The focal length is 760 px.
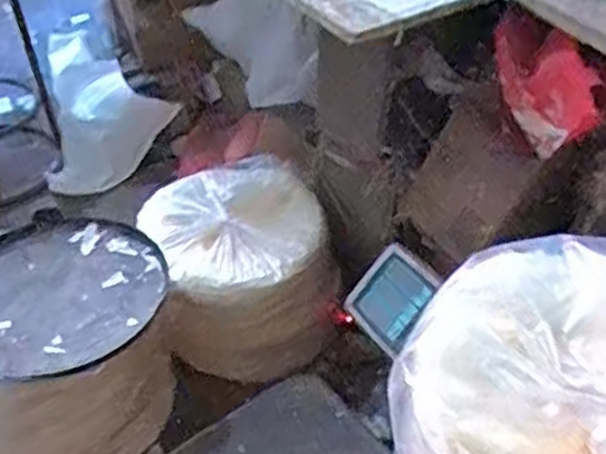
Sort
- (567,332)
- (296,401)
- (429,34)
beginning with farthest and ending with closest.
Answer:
(296,401)
(429,34)
(567,332)

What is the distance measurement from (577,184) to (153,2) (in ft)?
4.26

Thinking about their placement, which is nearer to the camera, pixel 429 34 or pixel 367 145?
pixel 429 34

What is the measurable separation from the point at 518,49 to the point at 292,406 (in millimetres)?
746

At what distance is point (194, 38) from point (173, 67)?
0.11 metres

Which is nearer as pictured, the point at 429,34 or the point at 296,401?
the point at 429,34

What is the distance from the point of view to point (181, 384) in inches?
56.84

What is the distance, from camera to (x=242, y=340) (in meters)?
1.48

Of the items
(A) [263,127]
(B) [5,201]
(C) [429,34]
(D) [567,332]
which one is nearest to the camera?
(D) [567,332]

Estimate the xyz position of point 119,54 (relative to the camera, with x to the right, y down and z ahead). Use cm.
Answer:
(-53.3, -50.4, 219.9)

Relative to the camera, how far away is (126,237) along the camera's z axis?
1480mm

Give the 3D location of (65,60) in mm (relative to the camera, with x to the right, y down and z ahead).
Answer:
(-644, -450, 2043)

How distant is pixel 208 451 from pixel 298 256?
393 millimetres

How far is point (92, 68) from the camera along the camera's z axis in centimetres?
213.6

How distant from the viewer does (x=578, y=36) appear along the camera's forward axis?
42.09 inches

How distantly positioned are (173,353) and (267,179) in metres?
0.40

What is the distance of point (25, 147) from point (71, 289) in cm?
80.0

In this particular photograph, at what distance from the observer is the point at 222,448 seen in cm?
135.1

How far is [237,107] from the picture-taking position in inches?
80.95

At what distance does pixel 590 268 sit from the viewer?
2.729ft

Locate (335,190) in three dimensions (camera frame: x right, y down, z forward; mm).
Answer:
(68, -77, 1599)

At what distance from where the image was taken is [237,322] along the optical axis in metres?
1.45

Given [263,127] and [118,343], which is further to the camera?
[263,127]
